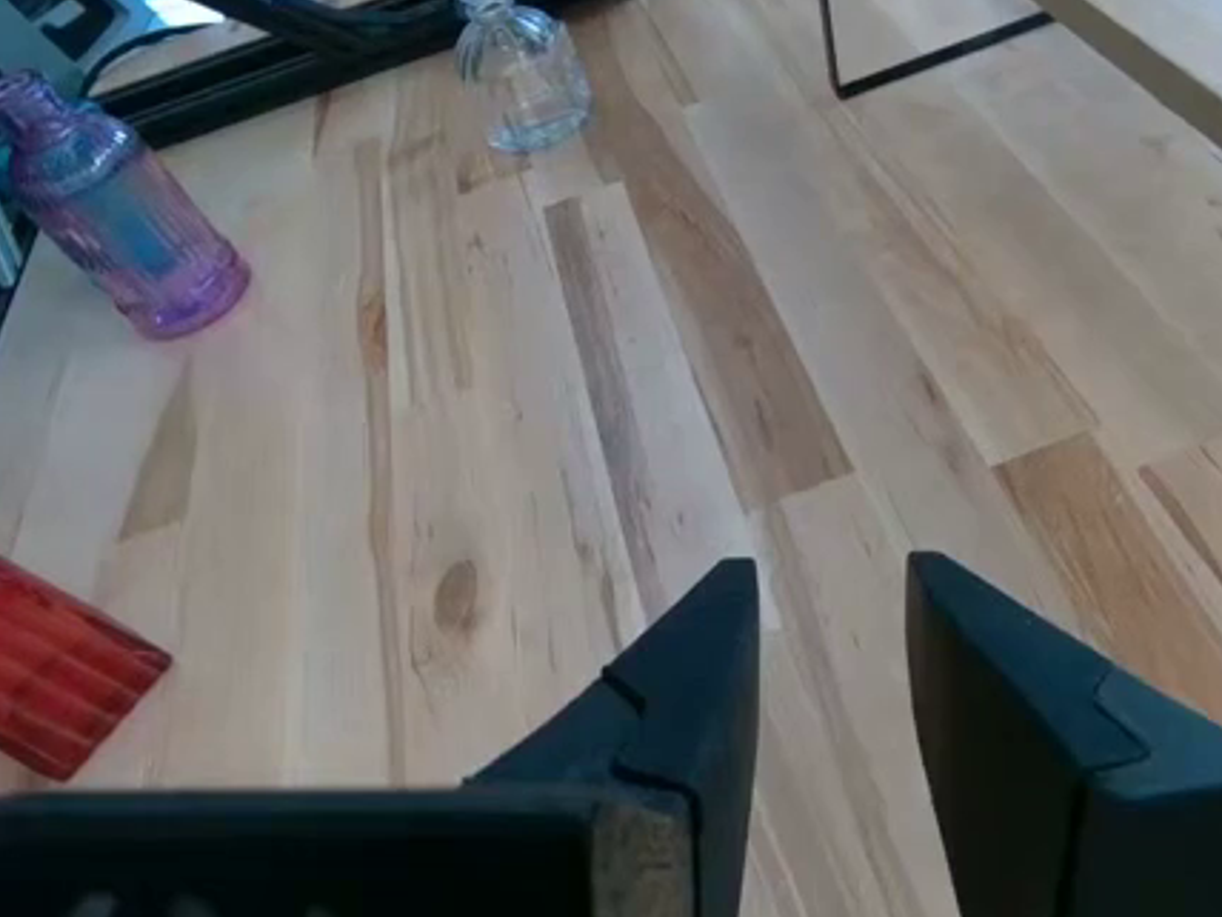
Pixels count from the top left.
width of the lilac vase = 0.062 meters
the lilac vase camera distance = 0.437 meters
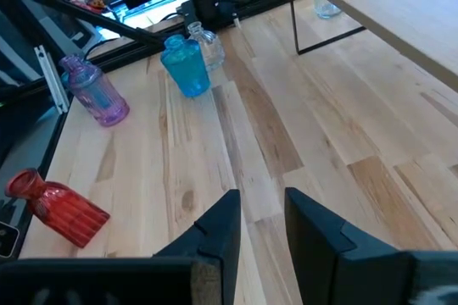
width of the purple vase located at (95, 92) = 0.063 meters
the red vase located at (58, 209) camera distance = 0.320 meters
